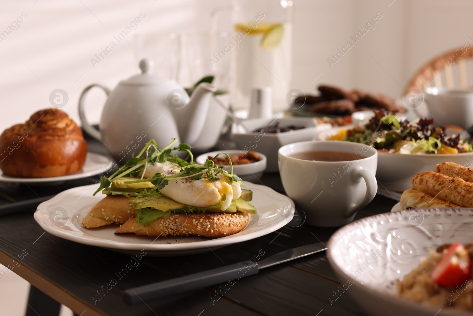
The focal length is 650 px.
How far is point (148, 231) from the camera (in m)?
0.552
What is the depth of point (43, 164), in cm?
73.2
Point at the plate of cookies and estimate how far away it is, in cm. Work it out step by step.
Position in the image: (341, 104)
Endpoints: (290, 105), (400, 102)
Apparent span = √((400 - 290)² + (105 - 102)²) = 110 px
Real span ≈ 19.9 cm
Depth = focal length × real span / apparent span = 650 × 19.9 / 110 = 117.6 cm
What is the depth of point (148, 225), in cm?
55.1
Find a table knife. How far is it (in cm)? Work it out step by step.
Position in the image: (215, 275)
Endpoints: (124, 299), (326, 247)
Apparent span = √((326 - 124)² + (299 - 247)²) = 209 px
Real span ≈ 15.5 cm
Depth = focal length × real span / apparent span = 650 × 15.5 / 209 = 48.2 cm
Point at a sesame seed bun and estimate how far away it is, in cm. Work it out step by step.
Position in the image: (189, 224)
Endpoints: (115, 232), (249, 220)
Apparent span = √((249 - 115)² + (232 - 220)²) = 135 px
Real span ≈ 11.5 cm
Depth = focal length × real span / apparent span = 650 × 11.5 / 135 = 55.4 cm
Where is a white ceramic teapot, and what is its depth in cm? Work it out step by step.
Position in the image: (148, 113)
Endpoints: (83, 124), (209, 102)
Apparent span = √((209 - 83)² + (124 - 102)²) = 128 px
Real span ≈ 15.6 cm
Depth = focal length × real span / apparent span = 650 × 15.6 / 128 = 79.2 cm
